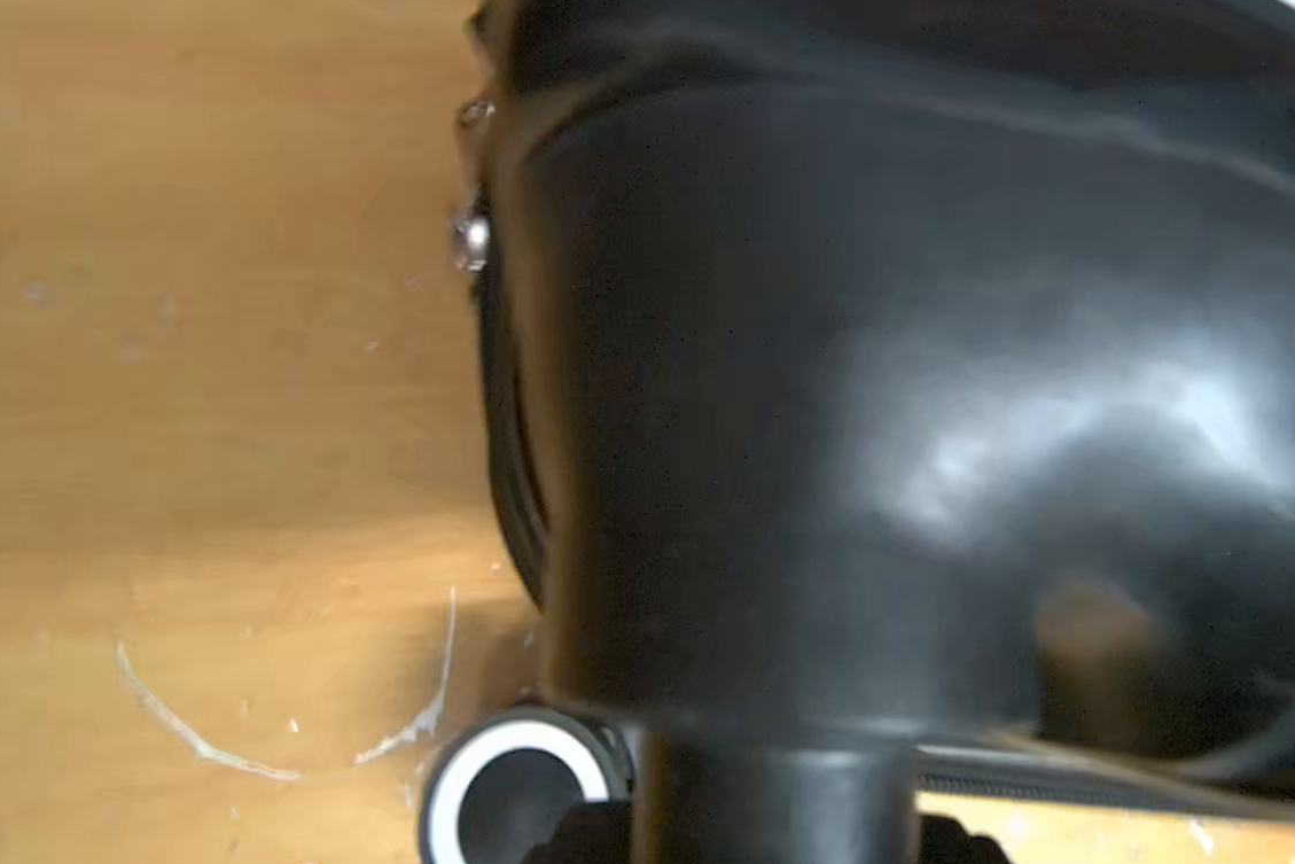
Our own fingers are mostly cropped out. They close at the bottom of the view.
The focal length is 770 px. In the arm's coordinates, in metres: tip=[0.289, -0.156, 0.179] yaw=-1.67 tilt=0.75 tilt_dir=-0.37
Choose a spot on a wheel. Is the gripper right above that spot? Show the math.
Wheel: at (529, 765)
Going straight down, the gripper lands at: (600, 722)
Offset right in the image ≈ -0.024 m
Offset up in the image ≈ -0.005 m
Image right, in the arm's axes = (cos(yaw), sin(yaw)) = (cos(-1.67), sin(-1.67)) = (-0.099, -0.995)
Image up, in the arm's axes = (-sin(yaw), cos(yaw)) = (0.995, -0.099)
Move = offset right · image right + offset up · image up = -0.024 · (-0.099, -0.995) + (-0.005) · (0.995, -0.099) = (-0.003, 0.024) m
Goal = tip + move = (0.289, -0.156) + (-0.003, 0.024) = (0.286, -0.132) m
Distance to move = √((-0.003)² + 0.024²) = 0.024 m
Lined up (within 0.02 m)? 0.024 ≥ 0.02, so no
